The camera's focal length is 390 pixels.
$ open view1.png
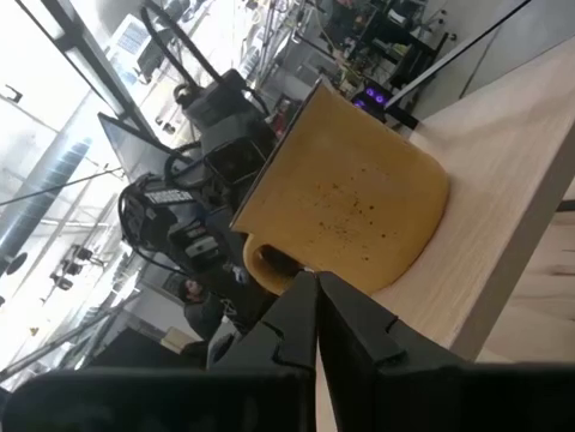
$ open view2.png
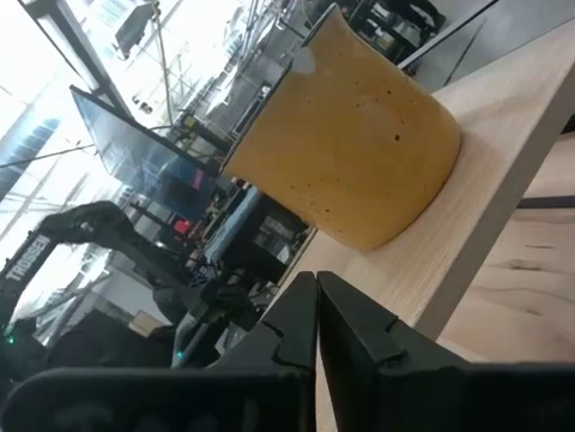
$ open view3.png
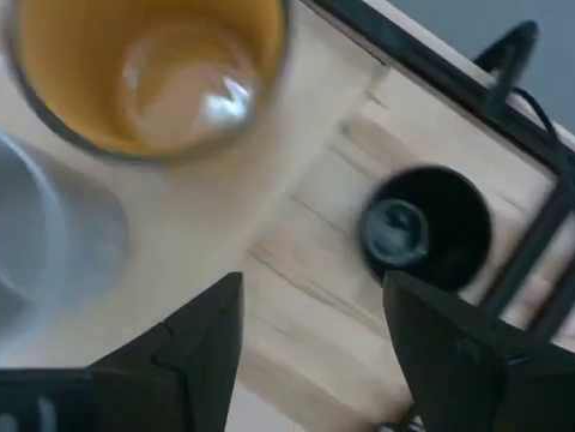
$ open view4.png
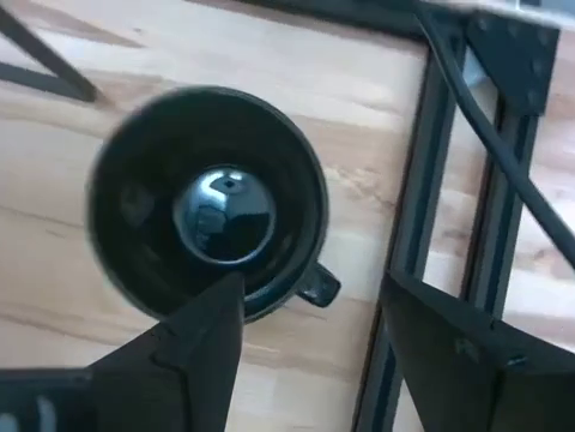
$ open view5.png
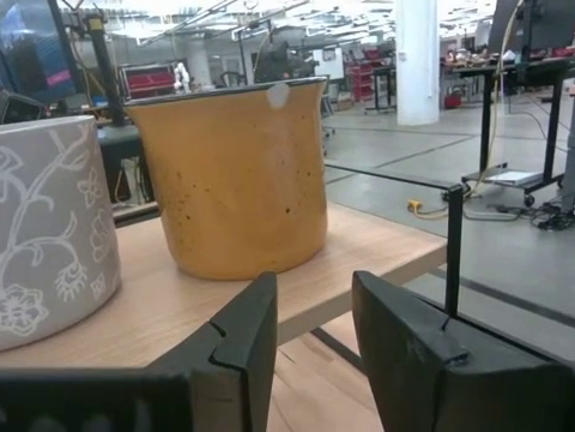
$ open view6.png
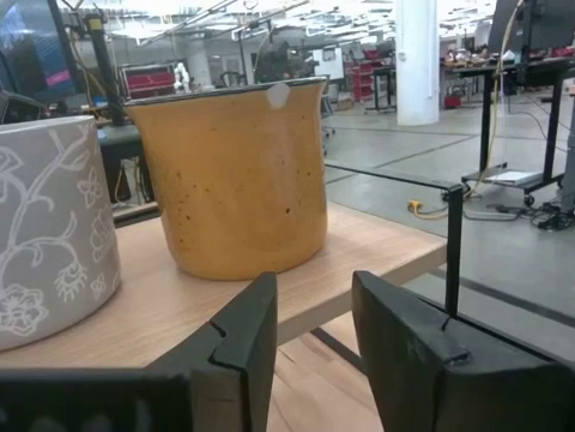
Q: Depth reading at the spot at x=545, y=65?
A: approximately 8.9 feet
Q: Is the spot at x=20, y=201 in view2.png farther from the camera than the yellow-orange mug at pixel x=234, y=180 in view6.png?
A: yes
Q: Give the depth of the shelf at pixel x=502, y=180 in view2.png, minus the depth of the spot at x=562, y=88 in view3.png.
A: -3.5 feet
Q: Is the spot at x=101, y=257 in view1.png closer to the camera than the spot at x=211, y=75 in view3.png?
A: no
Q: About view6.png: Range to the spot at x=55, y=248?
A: approximately 0.5 feet
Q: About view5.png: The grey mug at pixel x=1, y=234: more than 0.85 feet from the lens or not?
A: no
